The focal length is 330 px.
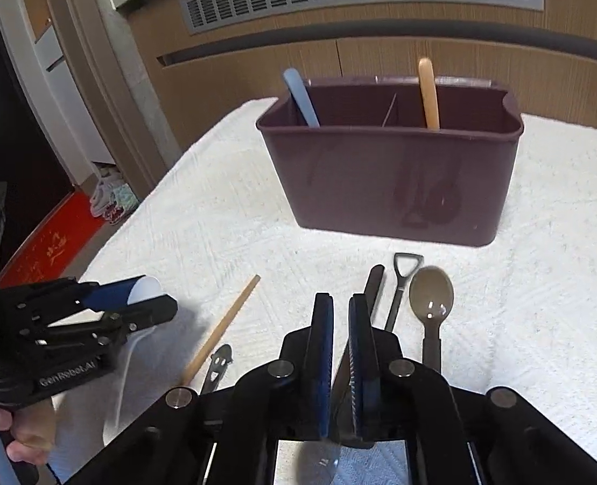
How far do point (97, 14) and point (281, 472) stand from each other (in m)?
0.82

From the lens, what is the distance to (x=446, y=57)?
1.163 ft

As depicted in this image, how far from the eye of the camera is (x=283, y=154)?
0.796ft

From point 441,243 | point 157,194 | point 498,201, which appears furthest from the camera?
point 157,194

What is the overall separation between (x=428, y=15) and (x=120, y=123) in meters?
0.67

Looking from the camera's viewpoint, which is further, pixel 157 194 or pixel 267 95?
pixel 267 95

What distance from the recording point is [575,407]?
132mm

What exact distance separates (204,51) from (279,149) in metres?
0.47

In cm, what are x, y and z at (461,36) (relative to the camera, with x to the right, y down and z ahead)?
(20.3, -26.4, 32.7)

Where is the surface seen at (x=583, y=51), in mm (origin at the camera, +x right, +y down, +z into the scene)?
(344, -231, 240)

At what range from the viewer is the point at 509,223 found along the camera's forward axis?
241 mm

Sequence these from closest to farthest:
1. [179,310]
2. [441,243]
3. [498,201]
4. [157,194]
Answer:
[498,201] → [441,243] → [179,310] → [157,194]

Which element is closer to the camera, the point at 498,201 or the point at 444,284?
the point at 498,201

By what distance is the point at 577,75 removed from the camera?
0.858ft

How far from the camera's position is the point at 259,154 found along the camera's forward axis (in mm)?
416

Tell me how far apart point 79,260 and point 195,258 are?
1381 mm

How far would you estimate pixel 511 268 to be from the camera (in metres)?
0.21

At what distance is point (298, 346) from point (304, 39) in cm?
49.3

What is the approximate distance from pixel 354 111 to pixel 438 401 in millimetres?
255

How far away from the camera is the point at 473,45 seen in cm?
32.2

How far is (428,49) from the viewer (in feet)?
1.18

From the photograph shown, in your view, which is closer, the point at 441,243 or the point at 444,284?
the point at 444,284

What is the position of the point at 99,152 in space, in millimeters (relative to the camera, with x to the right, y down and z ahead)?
(-1161, -482, 1614)
